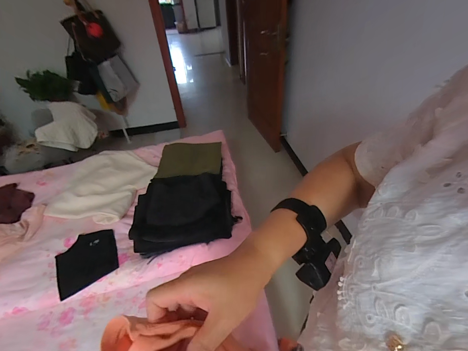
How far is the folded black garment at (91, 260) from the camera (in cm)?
88.4
